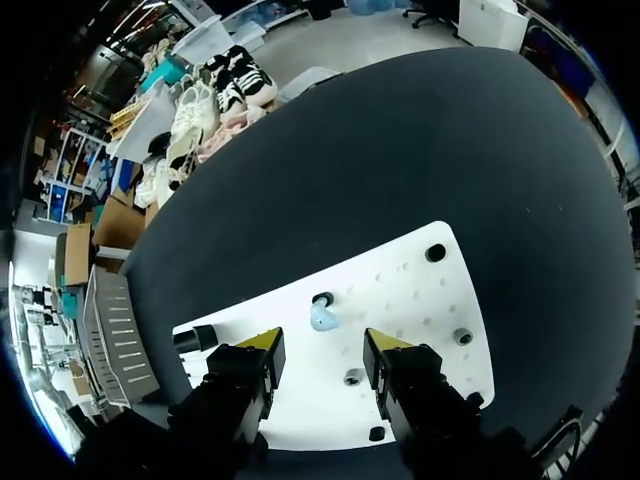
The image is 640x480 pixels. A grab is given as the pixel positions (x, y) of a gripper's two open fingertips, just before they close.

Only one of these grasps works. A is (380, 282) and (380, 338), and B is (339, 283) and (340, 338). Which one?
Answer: B

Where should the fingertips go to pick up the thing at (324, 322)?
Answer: [[308, 342], [357, 279]]

